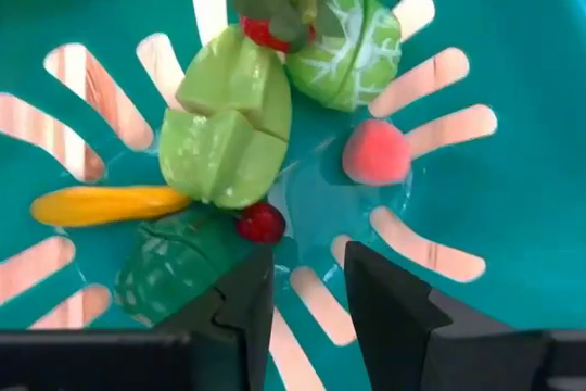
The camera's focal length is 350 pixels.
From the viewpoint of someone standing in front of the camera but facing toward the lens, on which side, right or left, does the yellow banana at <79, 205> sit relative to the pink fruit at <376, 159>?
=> Right.
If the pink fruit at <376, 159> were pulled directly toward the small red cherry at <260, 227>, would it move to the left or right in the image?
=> Left.
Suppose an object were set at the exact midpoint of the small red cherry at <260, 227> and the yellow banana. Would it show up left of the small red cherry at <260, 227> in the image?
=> Yes.
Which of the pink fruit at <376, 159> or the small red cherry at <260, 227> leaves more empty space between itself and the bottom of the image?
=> The pink fruit.
